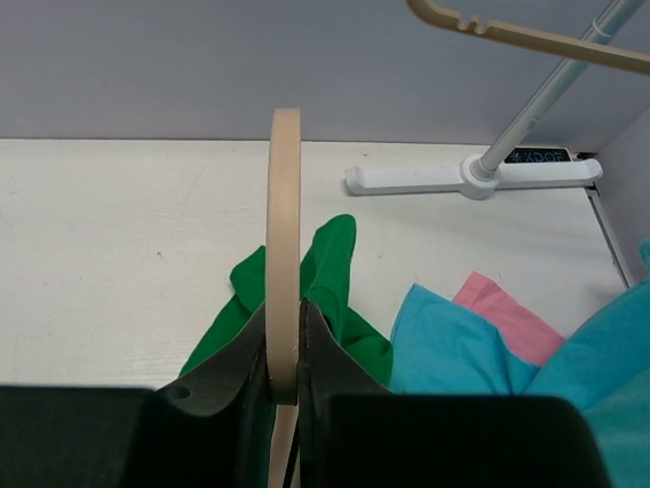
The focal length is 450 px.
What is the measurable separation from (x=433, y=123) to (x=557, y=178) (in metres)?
0.19

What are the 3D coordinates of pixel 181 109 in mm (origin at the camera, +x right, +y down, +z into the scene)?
(-178, -166, 553)

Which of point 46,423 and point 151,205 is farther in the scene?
point 151,205

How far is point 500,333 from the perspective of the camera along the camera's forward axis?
50.3cm

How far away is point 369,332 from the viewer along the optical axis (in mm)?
470

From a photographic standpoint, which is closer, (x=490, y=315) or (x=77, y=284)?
(x=77, y=284)

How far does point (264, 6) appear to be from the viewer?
45.0 centimetres

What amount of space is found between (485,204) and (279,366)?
22.85 inches

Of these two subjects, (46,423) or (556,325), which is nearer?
(46,423)

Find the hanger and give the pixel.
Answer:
(283, 210)

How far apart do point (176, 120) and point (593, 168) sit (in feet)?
1.89

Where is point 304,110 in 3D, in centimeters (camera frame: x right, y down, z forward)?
(-2.6, -17.0, 57.8)

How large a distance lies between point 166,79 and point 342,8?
0.21m

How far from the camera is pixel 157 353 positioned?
0.47 m

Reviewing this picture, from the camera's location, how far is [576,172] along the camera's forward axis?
0.64m

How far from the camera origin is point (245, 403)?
69 mm

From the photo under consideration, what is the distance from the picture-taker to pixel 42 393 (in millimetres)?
33

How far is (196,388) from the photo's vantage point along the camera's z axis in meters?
0.08
